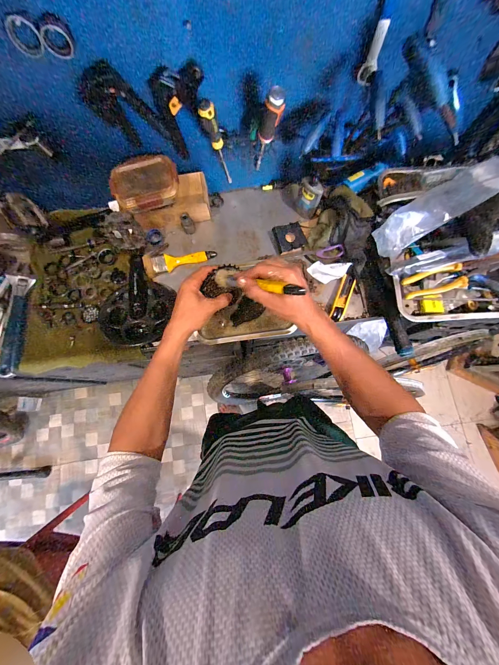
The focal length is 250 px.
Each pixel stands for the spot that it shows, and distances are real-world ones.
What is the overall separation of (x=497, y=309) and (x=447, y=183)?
1.005ft

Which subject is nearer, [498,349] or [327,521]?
[327,521]

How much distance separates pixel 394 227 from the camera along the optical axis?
0.519m

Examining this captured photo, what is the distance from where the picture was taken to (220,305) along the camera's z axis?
449 millimetres

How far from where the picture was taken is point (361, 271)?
24.72 inches

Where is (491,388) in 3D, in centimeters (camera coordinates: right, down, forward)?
(133.6, 31.0, 137.5)

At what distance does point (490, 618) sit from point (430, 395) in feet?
5.193

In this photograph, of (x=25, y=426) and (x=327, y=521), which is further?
(x=25, y=426)

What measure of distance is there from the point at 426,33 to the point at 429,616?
0.741 metres

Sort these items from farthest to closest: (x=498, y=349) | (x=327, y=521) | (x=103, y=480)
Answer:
(x=498, y=349) → (x=103, y=480) → (x=327, y=521)

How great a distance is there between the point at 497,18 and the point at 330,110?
264mm

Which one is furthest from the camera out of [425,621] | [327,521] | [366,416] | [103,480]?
[366,416]

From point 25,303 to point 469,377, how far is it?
6.475 feet

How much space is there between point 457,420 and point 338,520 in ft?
5.201

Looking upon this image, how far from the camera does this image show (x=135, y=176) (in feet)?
1.812

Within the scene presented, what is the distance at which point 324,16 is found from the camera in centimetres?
42.3

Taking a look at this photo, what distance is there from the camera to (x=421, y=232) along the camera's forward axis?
53.4 cm

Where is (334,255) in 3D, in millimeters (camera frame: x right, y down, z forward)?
(221, -201, 648)

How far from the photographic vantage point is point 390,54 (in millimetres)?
439

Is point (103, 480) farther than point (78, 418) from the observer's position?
No

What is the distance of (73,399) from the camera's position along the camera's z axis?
1354mm

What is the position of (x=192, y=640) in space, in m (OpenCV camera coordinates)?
(-0.036, 0.196, 0.159)

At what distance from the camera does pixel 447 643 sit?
0.139 metres
